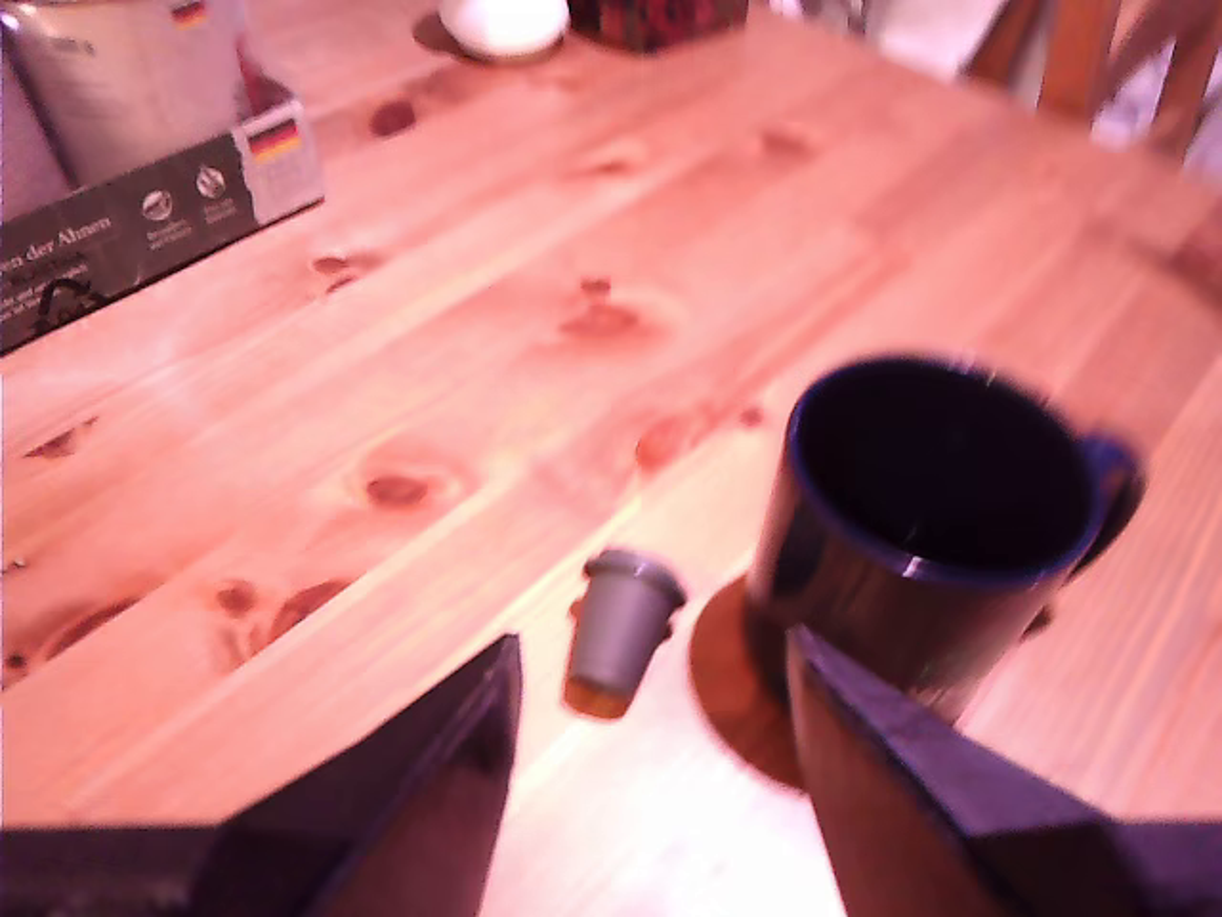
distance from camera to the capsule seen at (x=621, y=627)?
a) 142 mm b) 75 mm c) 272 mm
c) 272 mm
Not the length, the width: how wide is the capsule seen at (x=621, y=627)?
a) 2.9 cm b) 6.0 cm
a) 2.9 cm
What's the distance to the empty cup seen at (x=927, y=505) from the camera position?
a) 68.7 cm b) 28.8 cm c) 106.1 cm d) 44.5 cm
b) 28.8 cm
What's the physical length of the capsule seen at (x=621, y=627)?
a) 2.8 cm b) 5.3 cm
b) 5.3 cm
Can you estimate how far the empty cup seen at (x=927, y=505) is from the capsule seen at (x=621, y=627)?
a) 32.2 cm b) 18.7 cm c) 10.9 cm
c) 10.9 cm
